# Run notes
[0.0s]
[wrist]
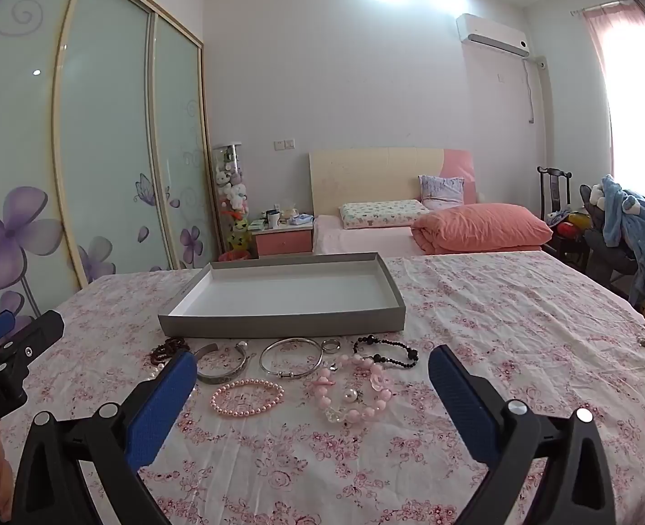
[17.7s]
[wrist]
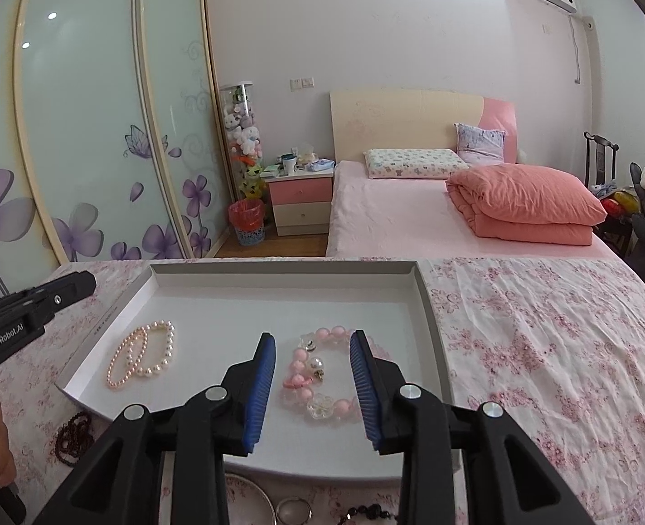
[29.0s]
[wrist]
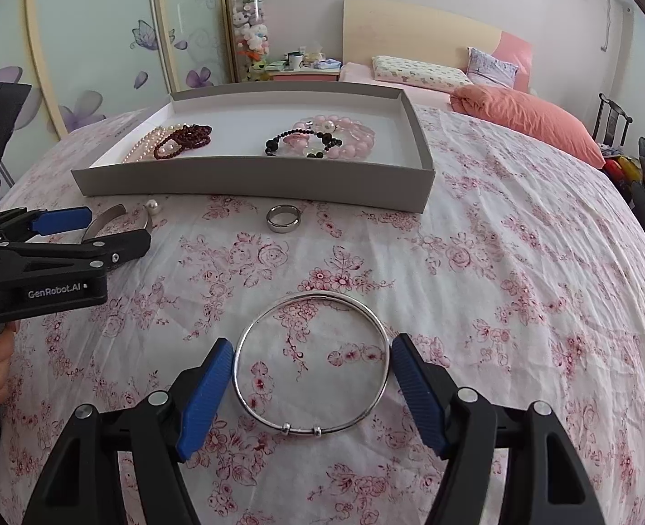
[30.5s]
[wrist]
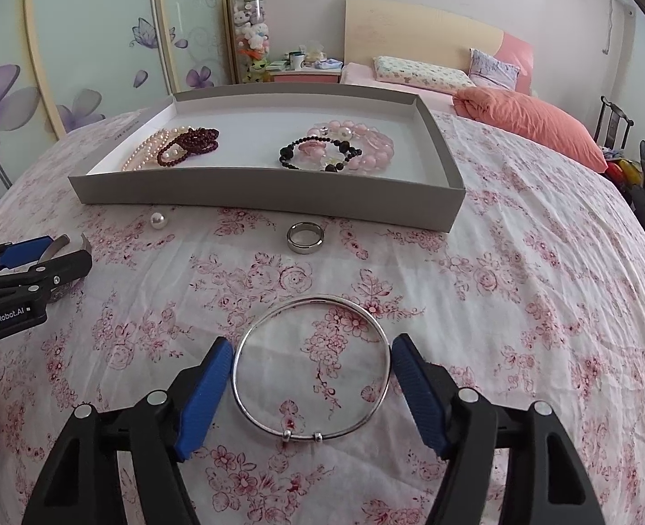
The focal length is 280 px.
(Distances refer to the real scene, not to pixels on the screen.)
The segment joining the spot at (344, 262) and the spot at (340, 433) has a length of 0.09 m.
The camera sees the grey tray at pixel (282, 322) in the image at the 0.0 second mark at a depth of 0.32 m.
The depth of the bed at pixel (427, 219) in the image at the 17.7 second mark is 1.13 m.
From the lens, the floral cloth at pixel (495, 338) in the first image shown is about 0.29 m away.
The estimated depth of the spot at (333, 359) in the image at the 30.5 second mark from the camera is 0.12 m.
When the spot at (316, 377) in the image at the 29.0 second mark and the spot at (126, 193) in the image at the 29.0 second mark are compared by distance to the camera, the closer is the spot at (316, 377) in the image at the 29.0 second mark.
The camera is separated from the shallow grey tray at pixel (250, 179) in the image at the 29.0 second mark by 0.18 m.
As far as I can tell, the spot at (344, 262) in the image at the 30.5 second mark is 0.15 m from the camera.
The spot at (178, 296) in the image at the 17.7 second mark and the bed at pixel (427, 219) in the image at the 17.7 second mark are 1.05 m apart.
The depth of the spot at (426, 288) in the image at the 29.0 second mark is 0.14 m.
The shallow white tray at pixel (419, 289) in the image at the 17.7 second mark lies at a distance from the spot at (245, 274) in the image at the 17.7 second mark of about 0.19 m.
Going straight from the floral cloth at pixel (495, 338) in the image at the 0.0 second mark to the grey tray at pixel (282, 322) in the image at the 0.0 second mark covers 0.26 m.
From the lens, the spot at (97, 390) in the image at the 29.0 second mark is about 0.10 m away.
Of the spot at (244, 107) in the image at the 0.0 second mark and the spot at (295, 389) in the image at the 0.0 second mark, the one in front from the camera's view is the spot at (295, 389) in the image at the 0.0 second mark.
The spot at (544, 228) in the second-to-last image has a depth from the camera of 0.18 m.
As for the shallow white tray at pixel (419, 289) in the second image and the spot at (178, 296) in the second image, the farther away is the spot at (178, 296) in the second image.
